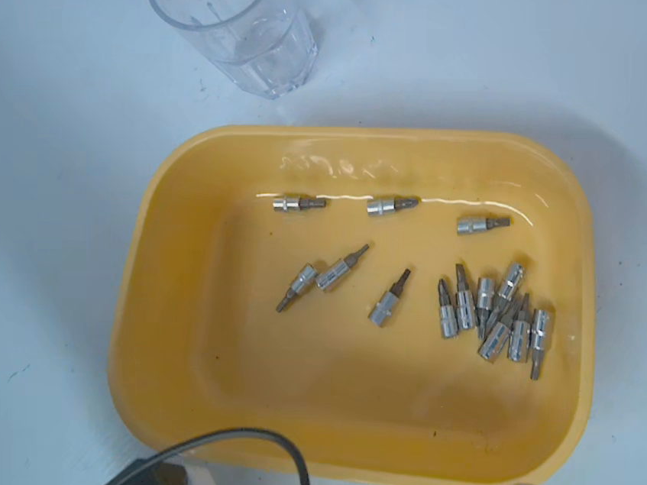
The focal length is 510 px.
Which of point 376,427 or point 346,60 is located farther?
point 346,60

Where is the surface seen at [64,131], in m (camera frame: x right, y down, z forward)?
(-0.194, -0.080, 0.407)

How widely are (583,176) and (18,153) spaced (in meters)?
0.409

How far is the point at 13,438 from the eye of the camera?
36.2cm

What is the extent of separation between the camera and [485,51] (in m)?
0.339

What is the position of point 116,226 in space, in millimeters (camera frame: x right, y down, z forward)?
(-142, -12, 375)

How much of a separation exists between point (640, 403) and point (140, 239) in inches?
11.35

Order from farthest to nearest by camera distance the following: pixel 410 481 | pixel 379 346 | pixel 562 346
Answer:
1. pixel 379 346
2. pixel 562 346
3. pixel 410 481

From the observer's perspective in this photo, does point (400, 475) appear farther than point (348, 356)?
No

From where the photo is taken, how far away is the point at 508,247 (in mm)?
304

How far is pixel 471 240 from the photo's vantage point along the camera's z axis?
31.1 cm

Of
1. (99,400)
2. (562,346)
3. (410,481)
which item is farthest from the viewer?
(99,400)

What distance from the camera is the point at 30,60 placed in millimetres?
433

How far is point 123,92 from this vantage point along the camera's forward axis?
0.403m

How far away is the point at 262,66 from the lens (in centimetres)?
33.2

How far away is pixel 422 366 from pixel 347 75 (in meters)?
0.192

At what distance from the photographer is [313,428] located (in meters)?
0.304

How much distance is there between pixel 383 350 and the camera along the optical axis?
0.308 m

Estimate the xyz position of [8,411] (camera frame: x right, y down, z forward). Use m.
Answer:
(-0.204, 0.102, 0.367)

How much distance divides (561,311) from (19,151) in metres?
0.400

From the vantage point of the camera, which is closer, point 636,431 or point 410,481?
point 410,481

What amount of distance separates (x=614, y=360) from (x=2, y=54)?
1.639 ft

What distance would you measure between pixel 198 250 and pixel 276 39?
13.5cm
